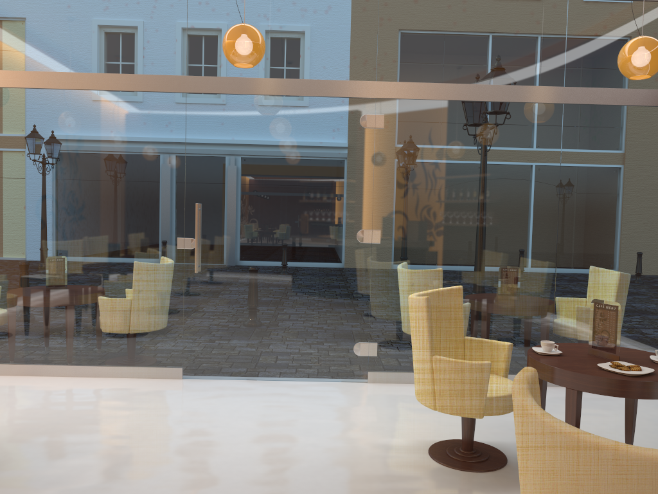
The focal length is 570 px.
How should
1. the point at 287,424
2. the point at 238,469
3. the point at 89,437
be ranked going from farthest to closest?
the point at 287,424
the point at 89,437
the point at 238,469

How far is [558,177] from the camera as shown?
16.4 feet

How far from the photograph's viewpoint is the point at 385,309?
504cm

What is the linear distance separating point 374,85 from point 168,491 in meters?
3.53

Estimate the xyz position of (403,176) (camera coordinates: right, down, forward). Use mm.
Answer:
(649, -615, 4979)

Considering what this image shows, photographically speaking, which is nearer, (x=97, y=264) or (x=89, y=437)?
(x=89, y=437)

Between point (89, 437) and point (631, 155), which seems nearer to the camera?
point (89, 437)

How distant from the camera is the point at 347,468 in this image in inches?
131

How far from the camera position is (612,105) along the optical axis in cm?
497

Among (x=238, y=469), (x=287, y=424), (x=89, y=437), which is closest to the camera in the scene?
(x=238, y=469)

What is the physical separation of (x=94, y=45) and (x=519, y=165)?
382 centimetres

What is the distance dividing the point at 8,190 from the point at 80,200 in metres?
0.63

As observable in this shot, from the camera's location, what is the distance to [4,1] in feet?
15.9

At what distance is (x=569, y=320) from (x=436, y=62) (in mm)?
2554

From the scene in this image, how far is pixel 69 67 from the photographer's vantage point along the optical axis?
4.89 m

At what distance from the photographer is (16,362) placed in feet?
16.4

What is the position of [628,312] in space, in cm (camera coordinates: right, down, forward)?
(267, 58, 507)

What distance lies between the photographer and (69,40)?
4874mm

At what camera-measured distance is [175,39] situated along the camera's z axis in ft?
16.0

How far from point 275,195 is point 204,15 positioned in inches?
64.9

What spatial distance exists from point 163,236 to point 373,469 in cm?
275

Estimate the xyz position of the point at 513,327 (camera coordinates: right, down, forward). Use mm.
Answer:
(1642, 717, 5064)
